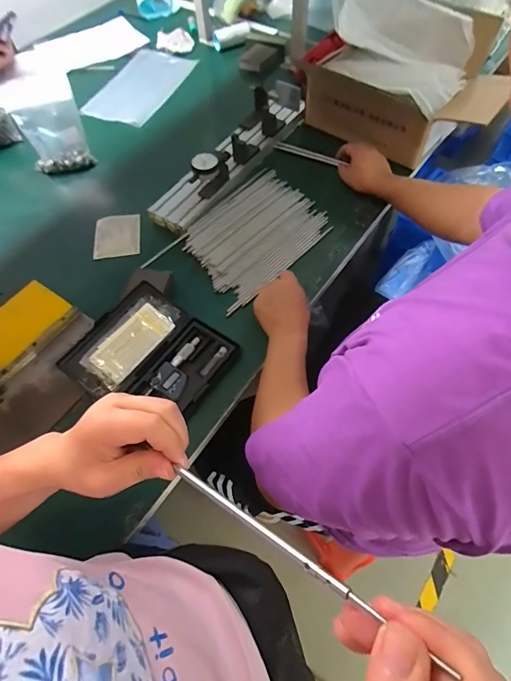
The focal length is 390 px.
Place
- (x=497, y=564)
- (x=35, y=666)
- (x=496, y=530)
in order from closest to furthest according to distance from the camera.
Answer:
(x=35, y=666) → (x=496, y=530) → (x=497, y=564)

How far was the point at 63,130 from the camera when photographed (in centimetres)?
83.7

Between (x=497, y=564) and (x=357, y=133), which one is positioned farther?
(x=497, y=564)

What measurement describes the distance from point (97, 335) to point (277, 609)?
0.45 meters

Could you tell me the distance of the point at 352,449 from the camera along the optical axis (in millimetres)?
283

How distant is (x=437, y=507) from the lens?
247mm

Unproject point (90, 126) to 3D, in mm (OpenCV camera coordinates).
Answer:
(-368, -478, 878)

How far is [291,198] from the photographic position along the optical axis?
793 mm

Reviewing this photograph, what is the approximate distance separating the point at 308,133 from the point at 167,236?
43.8 cm

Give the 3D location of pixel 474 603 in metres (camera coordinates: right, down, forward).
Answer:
(0.682, 0.823, 1.229)

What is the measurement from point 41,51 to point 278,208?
2.711ft

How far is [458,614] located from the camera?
1.23m

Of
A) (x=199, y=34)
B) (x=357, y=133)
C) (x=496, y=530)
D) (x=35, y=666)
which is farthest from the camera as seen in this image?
(x=199, y=34)

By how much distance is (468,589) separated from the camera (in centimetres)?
126.4

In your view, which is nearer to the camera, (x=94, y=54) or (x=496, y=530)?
(x=496, y=530)

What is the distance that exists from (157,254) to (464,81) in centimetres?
68.5

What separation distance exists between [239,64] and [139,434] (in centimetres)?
107.4

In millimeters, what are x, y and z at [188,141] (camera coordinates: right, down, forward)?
(-175, -517, 1020)

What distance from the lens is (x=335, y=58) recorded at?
0.79 m

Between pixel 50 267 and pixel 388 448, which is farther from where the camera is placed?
pixel 50 267

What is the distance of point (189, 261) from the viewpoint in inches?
28.63

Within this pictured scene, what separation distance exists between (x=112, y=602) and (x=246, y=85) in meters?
1.11

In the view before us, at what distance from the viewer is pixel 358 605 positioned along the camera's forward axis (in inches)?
6.44
